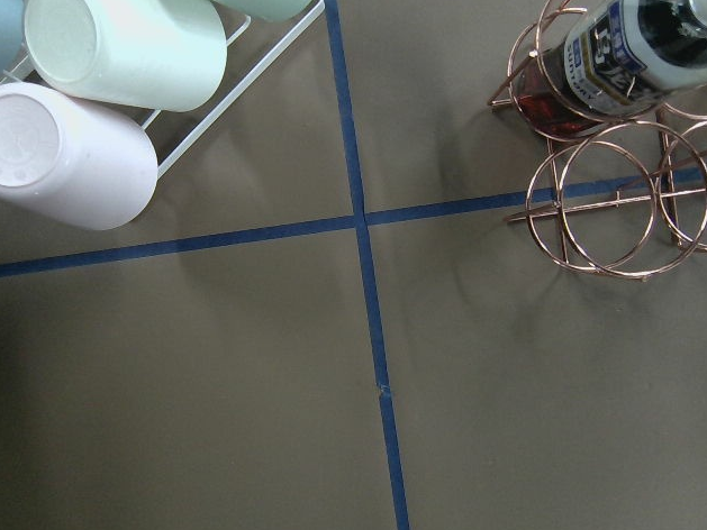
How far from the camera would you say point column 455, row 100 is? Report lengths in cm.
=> Roughly 40.1 centimetres from the viewpoint.
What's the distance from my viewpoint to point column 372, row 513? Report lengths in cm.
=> The camera is 41.5 centimetres from point column 372, row 513.
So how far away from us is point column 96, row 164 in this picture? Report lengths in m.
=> Roughly 0.269 metres from the viewpoint.
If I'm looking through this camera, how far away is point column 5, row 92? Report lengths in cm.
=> Roughly 24.5 centimetres from the viewpoint.
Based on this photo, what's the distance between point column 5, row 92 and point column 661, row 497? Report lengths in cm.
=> About 51.4 centimetres, straight-line.
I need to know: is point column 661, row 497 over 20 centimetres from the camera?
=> yes
